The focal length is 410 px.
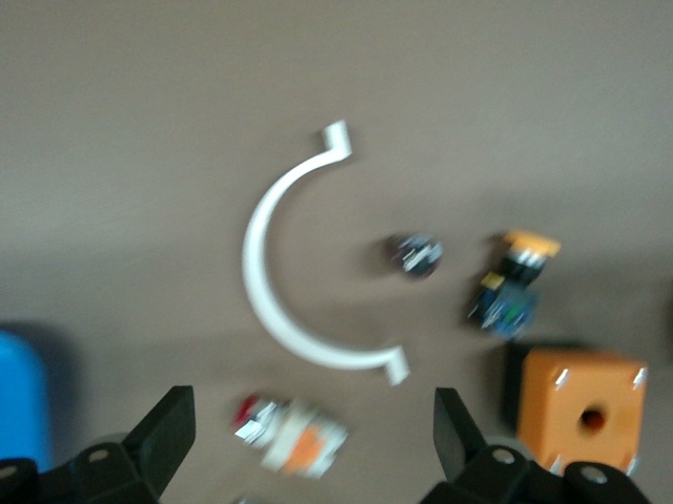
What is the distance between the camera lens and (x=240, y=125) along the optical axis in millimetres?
298

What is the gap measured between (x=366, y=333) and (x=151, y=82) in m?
0.246

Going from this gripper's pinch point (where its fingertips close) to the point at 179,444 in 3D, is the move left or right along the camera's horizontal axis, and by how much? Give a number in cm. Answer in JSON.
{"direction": "left", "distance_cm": 4.4}

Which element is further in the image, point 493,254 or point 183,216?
point 493,254

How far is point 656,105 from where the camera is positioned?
1.057 ft

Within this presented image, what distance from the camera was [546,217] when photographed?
0.325m

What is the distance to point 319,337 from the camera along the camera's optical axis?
320mm

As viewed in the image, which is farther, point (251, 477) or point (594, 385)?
point (251, 477)

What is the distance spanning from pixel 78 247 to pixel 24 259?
0.129 feet

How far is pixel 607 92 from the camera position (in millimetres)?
317

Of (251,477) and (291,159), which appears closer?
(291,159)

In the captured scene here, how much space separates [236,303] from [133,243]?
0.089 m

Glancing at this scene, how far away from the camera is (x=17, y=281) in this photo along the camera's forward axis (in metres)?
0.299

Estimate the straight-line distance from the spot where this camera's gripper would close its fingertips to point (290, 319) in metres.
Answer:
0.156

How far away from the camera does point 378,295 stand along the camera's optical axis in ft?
1.055

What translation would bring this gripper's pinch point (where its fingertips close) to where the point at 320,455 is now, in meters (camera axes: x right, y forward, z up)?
(-0.004, 0.139, -0.087)

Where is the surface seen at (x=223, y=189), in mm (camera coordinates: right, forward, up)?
(-87, 303, 50)

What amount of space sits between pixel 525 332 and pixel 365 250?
0.495 feet

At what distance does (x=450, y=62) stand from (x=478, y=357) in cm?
23.4

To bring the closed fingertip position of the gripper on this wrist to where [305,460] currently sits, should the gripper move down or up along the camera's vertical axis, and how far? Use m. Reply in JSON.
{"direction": "down", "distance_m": 0.090}

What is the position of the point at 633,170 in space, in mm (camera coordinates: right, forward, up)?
(238, 327, 70)

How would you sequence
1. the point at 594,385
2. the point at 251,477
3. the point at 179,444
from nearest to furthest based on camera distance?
the point at 179,444, the point at 594,385, the point at 251,477

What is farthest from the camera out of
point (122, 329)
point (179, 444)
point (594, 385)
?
point (122, 329)

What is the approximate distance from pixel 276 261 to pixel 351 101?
0.133 meters

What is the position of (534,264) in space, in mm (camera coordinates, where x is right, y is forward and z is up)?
(142, 297, -6)

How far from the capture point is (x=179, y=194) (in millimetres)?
301

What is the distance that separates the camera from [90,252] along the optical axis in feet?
0.987
